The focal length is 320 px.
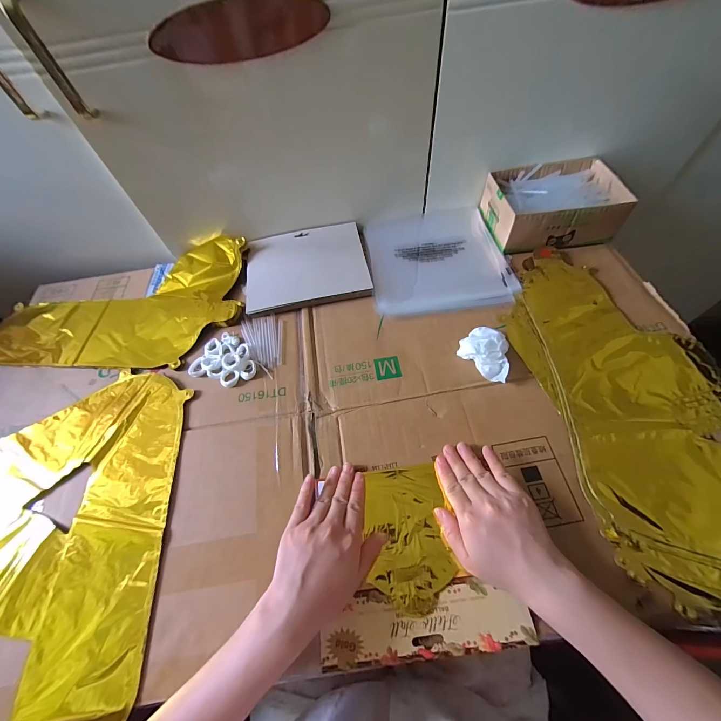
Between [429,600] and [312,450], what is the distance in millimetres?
191

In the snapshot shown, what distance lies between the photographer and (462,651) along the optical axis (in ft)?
0.933

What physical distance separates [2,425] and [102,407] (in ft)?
0.523

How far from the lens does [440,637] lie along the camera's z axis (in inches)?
11.44

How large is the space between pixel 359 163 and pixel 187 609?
0.772 m

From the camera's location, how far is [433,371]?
0.429 meters

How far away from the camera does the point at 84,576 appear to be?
0.336m

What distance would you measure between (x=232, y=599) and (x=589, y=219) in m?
0.675

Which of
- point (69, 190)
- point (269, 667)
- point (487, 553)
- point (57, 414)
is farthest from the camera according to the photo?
point (69, 190)

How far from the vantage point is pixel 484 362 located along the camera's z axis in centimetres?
41.3

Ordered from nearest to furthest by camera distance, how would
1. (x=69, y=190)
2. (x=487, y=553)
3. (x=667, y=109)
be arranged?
(x=487, y=553) < (x=667, y=109) < (x=69, y=190)

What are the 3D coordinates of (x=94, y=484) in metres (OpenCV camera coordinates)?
(-0.317, 0.148, 0.380)

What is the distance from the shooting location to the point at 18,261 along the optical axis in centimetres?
88.1

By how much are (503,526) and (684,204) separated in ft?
4.081

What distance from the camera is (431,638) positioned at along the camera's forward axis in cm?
29.1

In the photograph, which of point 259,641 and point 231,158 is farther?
point 231,158

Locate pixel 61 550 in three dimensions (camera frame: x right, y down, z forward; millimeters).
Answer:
(-325, 207, 347)

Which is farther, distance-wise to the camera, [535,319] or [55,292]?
[55,292]

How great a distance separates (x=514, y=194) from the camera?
50.9 cm

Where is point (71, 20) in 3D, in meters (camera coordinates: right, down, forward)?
(-0.321, -0.378, 0.355)

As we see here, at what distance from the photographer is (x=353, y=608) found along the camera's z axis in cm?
30.4

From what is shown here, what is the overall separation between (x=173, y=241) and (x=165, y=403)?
303 mm

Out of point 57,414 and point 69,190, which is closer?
point 57,414
